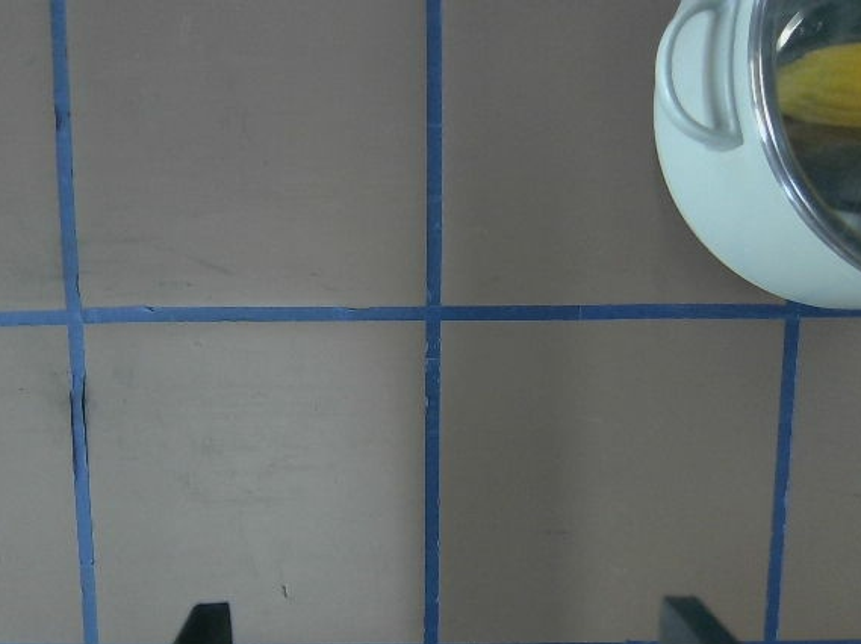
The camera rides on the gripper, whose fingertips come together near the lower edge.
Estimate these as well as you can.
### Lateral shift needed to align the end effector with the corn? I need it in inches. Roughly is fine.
9 inches right

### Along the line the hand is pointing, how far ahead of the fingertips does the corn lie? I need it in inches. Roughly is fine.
about 9 inches

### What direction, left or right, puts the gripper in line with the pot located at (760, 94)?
right

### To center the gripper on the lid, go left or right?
right

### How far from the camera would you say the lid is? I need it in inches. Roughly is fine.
about 16 inches

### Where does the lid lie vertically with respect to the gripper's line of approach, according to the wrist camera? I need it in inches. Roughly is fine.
8 inches up

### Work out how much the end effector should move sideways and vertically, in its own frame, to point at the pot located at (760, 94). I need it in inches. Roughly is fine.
6 inches right, 6 inches up

